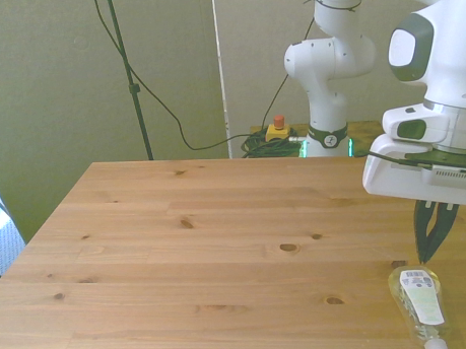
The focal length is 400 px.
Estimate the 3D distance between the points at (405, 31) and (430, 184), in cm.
18.9
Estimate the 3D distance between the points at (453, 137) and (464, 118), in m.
0.024
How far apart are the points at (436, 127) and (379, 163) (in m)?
0.078
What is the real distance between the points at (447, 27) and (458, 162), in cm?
15.7
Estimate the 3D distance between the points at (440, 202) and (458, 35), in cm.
20.4
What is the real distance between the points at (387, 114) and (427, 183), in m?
0.100
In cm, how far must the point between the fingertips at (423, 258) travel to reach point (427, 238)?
3.9
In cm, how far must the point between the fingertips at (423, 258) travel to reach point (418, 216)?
6.5
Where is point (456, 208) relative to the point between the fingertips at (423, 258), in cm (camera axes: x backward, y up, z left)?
4.6, 7.2, -2.4
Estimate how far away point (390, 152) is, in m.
0.491
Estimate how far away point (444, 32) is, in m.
0.438
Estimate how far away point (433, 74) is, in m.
0.466
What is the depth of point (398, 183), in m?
0.506
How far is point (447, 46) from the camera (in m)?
0.434
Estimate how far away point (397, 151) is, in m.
0.490
